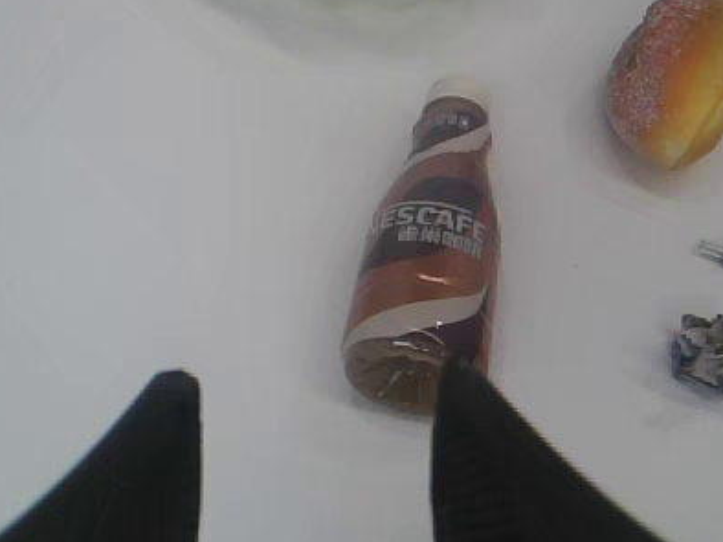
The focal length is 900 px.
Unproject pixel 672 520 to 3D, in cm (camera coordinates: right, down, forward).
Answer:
(11.9, 9.5, 37.0)

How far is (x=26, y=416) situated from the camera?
0.373 metres

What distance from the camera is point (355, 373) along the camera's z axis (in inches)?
14.27

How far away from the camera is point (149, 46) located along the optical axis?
0.495m

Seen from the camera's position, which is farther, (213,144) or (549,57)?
(549,57)

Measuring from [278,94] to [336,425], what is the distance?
0.191 m

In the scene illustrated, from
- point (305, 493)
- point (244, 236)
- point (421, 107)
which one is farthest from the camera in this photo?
point (421, 107)

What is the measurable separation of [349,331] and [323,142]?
0.459 feet

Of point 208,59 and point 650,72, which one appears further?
point 208,59

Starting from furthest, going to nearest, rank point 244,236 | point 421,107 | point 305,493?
point 421,107
point 244,236
point 305,493

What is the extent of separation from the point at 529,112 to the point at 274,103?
0.448 feet

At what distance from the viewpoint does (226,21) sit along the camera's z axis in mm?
511

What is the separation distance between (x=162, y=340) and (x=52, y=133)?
0.139m

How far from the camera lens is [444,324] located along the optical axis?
344 mm

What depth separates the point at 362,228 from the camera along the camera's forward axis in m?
0.436

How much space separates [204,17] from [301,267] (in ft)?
0.595

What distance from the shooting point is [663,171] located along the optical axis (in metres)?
0.468

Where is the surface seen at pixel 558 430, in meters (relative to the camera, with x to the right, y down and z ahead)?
(0.081, 0.065, 0.387)

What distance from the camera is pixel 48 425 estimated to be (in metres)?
0.371

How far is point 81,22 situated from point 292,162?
16.0cm

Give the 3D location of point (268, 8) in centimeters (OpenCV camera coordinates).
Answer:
(-5.4, -15.4, 51.8)

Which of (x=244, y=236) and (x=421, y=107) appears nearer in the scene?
(x=244, y=236)

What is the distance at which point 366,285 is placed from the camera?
36.5 centimetres
